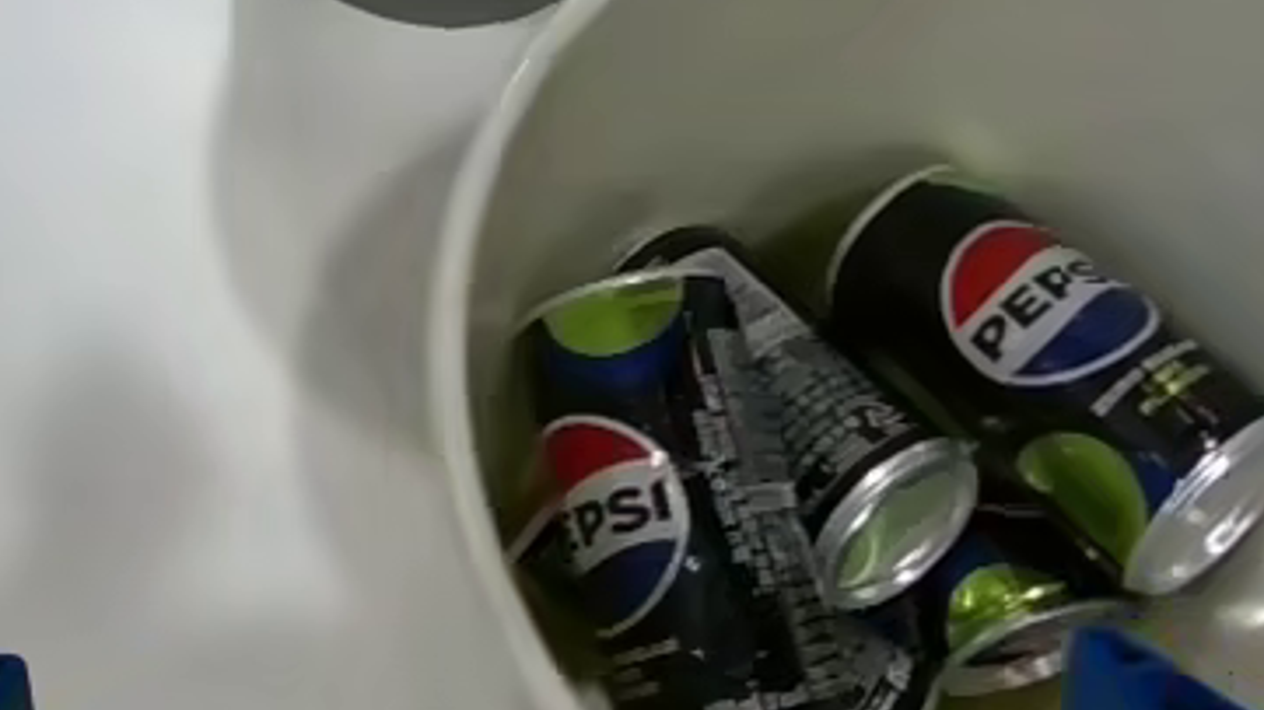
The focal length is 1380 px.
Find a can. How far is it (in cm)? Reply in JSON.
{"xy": [1090, 396], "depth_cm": 30.2}
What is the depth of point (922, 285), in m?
0.333
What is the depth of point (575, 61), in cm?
25.6
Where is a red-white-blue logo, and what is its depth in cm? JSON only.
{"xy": [1010, 302], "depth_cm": 31.7}
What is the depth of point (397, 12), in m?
0.495
